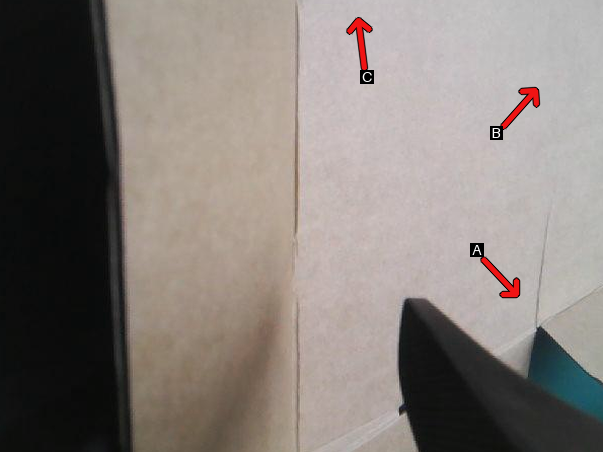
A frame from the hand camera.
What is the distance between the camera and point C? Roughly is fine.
170 mm, roughly.

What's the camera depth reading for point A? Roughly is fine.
About 289 mm.

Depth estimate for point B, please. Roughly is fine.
It's about 251 mm away.

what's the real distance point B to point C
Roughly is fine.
Close to 126 mm.

